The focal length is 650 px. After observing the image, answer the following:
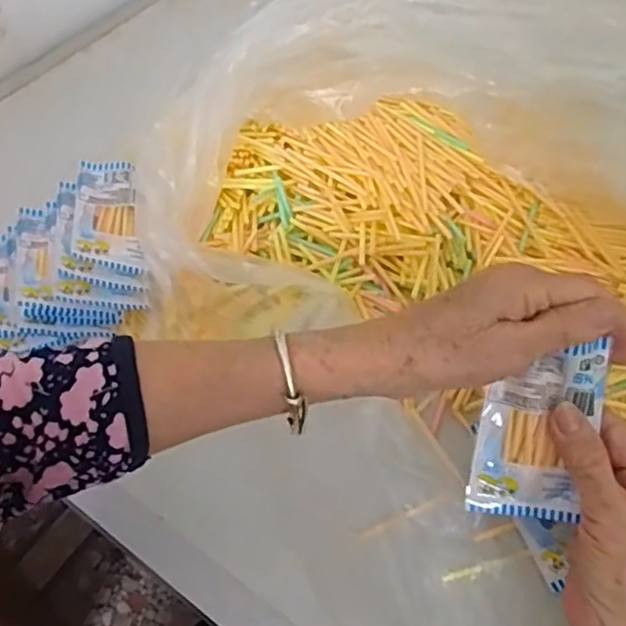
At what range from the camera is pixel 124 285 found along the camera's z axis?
0.460 m

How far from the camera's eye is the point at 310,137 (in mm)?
513

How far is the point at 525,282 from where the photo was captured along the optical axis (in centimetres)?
30.7

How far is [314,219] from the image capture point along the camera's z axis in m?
0.485

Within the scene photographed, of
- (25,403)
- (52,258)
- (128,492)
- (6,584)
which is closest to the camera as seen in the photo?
(25,403)

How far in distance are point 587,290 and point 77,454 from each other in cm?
25.2

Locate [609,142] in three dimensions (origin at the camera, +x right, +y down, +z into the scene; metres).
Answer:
(0.188, -0.108, 0.415)

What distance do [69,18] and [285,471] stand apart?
53.9 centimetres

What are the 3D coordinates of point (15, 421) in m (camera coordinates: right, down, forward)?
(-0.130, 0.047, 0.286)

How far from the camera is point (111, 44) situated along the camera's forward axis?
694 millimetres

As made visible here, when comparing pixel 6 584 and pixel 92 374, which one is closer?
pixel 92 374

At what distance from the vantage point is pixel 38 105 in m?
0.654

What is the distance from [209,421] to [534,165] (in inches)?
12.07

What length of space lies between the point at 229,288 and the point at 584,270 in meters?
0.264

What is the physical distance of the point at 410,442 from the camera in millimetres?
409

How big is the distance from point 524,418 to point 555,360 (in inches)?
1.44

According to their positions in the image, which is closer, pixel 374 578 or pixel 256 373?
pixel 256 373

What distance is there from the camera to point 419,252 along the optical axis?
0.471 m

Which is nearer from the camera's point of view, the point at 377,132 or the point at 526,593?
the point at 526,593

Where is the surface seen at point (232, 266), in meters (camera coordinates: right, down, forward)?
(-0.051, -0.029, 0.416)

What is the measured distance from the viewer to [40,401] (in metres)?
0.290

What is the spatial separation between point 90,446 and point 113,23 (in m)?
0.563

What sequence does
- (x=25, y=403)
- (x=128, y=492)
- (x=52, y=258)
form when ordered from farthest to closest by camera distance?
1. (x=52, y=258)
2. (x=128, y=492)
3. (x=25, y=403)
